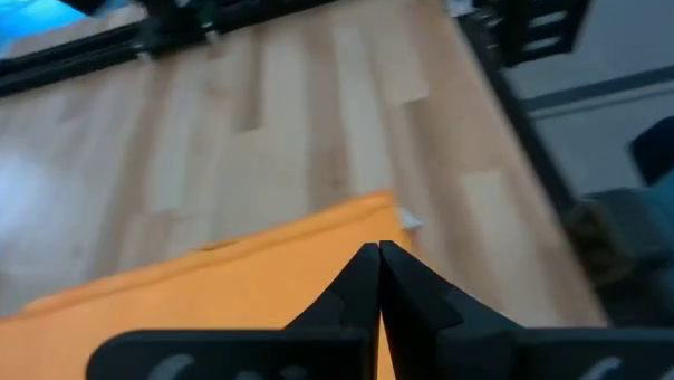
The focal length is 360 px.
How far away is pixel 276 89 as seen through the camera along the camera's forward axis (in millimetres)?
437

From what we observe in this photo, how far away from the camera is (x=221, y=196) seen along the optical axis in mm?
358

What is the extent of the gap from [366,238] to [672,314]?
18.8 centimetres

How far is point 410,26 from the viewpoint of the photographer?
0.45 metres

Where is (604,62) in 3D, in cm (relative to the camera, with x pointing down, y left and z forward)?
(-45.8, -95.7, 127.3)

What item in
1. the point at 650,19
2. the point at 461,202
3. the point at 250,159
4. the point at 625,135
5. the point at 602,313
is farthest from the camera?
the point at 650,19

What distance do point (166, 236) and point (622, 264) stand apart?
35.3 centimetres

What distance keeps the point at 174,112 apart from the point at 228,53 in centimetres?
12.0

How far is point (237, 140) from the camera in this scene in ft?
1.31

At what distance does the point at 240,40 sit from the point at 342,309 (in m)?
0.53

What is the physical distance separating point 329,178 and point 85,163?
318 mm

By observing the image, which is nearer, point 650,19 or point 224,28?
point 224,28

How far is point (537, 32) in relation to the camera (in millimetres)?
558

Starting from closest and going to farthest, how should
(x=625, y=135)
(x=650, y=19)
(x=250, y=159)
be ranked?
(x=250, y=159)
(x=625, y=135)
(x=650, y=19)

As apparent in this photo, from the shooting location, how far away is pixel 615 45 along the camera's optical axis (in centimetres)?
130.2

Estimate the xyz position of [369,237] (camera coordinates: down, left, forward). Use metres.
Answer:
(0.038, -0.027, 0.292)

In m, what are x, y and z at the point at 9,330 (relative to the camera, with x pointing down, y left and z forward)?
(0.126, 0.294, 0.324)

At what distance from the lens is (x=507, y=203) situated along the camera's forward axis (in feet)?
0.93

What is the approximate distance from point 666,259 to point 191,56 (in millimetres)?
569

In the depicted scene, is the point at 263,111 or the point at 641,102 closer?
the point at 263,111

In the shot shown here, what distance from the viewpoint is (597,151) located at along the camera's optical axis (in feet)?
3.56

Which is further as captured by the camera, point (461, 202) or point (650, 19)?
point (650, 19)

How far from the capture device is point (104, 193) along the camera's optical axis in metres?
0.40
